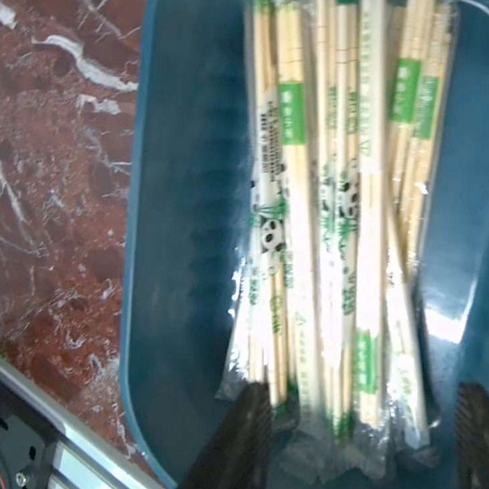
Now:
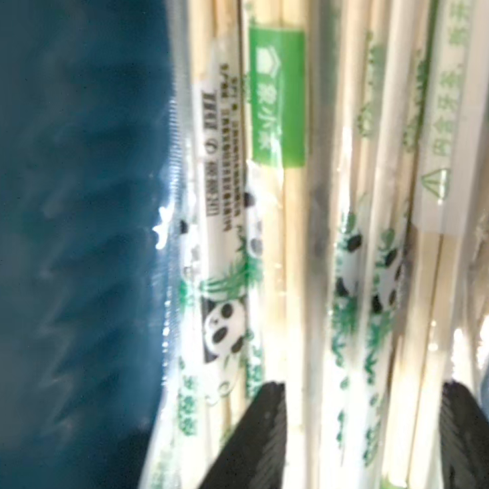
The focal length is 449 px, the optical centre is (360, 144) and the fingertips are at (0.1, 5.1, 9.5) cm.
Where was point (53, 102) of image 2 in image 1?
[196, 125]
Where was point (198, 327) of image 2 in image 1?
[258, 234]
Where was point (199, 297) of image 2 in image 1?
[259, 217]
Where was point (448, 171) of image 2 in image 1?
[368, 141]
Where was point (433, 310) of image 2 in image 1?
[370, 215]
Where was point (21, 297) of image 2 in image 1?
[175, 218]
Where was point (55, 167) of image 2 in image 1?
[194, 157]
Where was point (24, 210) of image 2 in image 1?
[179, 179]
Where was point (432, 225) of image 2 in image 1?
[366, 170]
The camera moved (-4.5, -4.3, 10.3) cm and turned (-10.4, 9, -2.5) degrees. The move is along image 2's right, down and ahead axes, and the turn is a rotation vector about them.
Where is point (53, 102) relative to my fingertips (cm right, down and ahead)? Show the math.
In image 1: (196, 125)
Lens distortion: small
Without the rotation = (196, 125) rotated by (10.4, -9, 2.5) degrees = (107, 27)
Shift in y = 27 − 102 = -75 px
Pixels from centre = 27 − 144 = -117 px
Depth = (focal length × move down − pixels from centre × move ahead) / shift = (449 × (-4.3) − (-117) × 10.3) / (-75) = (-1930.7 − (-1205.1)) / (-75) = -725.6 / (-75) = 9.7 cm
Right of the camera = (x − centre x) × depth / focal length = (53 − 360) × 9.7 / 449 = -6.6 cm
Down from the camera = (y − centre y) × depth / focal length = (102 − 144) × 9.7 / 449 = -0.9 cm
Offset = (right, down, depth) − fingertips = (-6.6, -0.9, 9.7) − (0.1, 5.1, 9.5) = (-6.7, -6.0, 0.2) cm
Between the fingers? no
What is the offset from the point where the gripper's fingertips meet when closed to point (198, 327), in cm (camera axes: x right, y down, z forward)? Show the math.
In image 1: (258, 234)
Lens distortion: small
Without the rotation = (258, 234) rotated by (10.4, -9, 2.5) degrees = (181, 147)
Shift in y = 147 − 327 = -180 px
Pixels from centre = 147 − 144 = 3 px
Depth = (focal length × move down − pixels from centre × move ahead) / shift = (449 × (-4.3) − 3 × 10.3) / (-180) = (-1930.7 − 30.9) / (-180) = -1961.6 / (-180) = 10.9 cm
Right of the camera ≈ -3.9 cm
Down from the camera ≈ 4.2 cm
Offset = (right, down, depth) − fingertips = (-3.9, 4.2, 10.9) − (0.1, 5.1, 9.5) = (-4.0, -0.9, 1.4) cm
Between the fingers? no
